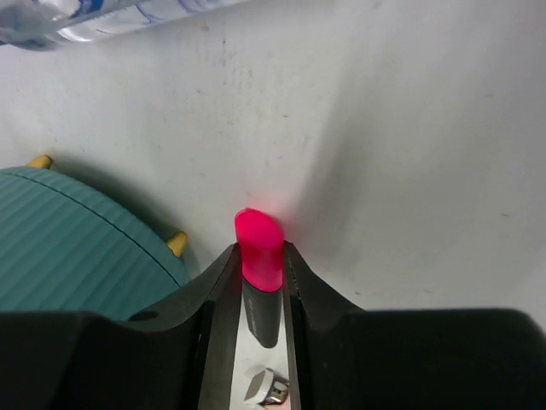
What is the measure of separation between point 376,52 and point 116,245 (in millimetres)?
130

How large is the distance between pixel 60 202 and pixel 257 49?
0.113 m

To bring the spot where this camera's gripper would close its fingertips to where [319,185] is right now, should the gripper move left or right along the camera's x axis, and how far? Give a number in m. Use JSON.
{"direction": "right", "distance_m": 0.022}

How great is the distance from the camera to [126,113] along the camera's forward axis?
13.6 cm

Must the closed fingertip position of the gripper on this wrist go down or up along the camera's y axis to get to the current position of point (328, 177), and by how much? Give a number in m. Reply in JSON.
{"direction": "up", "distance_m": 0.030}

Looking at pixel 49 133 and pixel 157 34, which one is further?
pixel 49 133

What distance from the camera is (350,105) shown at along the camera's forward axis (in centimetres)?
9.7

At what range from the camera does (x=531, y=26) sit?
0.226ft

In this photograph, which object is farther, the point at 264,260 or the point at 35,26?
the point at 264,260

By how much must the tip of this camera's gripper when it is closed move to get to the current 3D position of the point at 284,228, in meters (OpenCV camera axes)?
(0.010, -0.010, 0.001)

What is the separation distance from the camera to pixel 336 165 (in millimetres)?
114

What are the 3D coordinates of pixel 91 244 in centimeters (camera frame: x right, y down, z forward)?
(-7.9, 1.6, 14.4)

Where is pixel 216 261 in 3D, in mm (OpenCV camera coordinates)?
(-20, 19, 117)

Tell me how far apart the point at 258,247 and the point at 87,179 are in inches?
4.40

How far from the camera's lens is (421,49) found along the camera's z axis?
79 mm

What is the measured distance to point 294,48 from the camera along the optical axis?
91 mm

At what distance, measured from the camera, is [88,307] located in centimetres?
13.4

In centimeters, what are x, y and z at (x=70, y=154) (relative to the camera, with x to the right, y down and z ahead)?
(-10.8, -2.8, 17.6)

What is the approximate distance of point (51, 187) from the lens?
0.501 ft

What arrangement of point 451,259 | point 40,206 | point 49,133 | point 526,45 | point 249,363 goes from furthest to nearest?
point 249,363, point 49,133, point 40,206, point 451,259, point 526,45

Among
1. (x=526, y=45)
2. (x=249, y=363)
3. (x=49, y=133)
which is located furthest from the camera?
(x=249, y=363)

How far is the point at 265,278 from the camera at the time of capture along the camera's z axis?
0.157 meters

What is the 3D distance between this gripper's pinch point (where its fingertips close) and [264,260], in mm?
4

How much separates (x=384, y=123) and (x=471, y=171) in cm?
2.9

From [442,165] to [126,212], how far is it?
14.0 centimetres

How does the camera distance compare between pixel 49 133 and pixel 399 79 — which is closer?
pixel 399 79

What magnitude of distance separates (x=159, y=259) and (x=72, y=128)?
2.93 inches
